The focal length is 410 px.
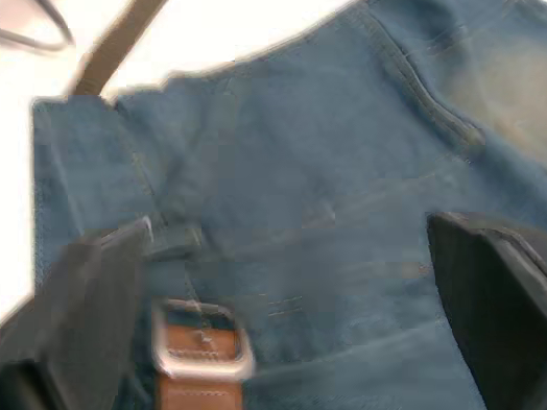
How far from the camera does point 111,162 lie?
9.64 inches

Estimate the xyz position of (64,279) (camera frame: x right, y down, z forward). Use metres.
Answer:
(-0.035, 0.012, 0.068)

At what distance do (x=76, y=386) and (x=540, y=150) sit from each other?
0.967 feet

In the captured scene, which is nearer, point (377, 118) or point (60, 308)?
point (60, 308)

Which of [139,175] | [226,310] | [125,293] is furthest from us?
[139,175]

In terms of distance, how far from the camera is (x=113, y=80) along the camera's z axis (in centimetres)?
30.0

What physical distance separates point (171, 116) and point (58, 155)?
7.3 centimetres

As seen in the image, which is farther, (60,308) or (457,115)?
(457,115)

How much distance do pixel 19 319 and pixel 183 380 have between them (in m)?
0.098

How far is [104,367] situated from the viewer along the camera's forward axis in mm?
73

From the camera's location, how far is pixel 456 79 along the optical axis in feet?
0.972

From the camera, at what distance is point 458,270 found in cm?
8.3

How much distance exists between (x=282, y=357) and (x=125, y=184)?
0.132 m

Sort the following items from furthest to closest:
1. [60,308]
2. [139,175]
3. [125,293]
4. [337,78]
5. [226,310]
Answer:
[337,78]
[139,175]
[226,310]
[125,293]
[60,308]

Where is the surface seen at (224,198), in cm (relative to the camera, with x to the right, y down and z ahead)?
(-2.8, -0.4, 23.7)

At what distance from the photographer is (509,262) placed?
0.067 meters

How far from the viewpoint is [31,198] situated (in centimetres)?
24.1

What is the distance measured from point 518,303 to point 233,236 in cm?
17.1

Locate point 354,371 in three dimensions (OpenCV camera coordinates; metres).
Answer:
(0.037, 0.076, 0.185)

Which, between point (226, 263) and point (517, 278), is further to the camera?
point (226, 263)

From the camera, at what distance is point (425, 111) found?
0.284 meters

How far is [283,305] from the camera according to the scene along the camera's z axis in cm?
20.2

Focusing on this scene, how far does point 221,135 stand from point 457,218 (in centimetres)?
19.7
